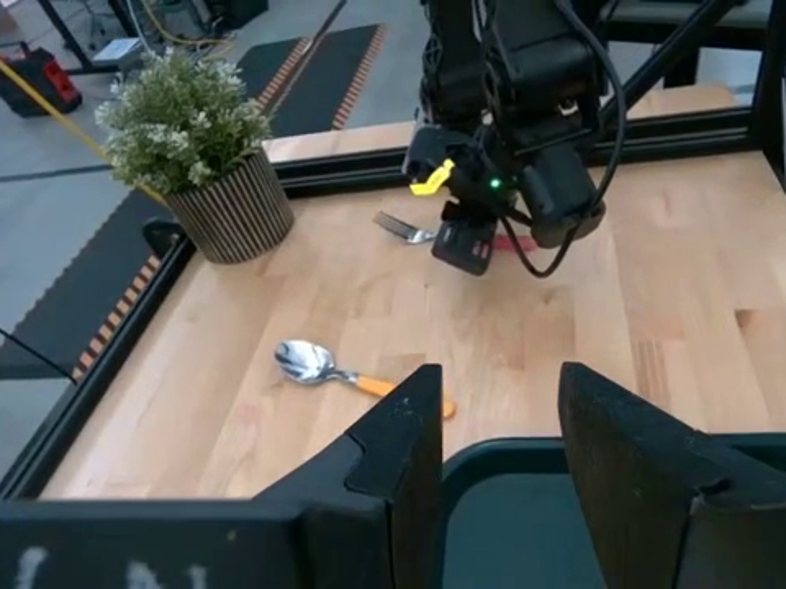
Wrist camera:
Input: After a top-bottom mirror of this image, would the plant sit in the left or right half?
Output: Left.
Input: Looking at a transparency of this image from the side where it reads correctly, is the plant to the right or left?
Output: Left.
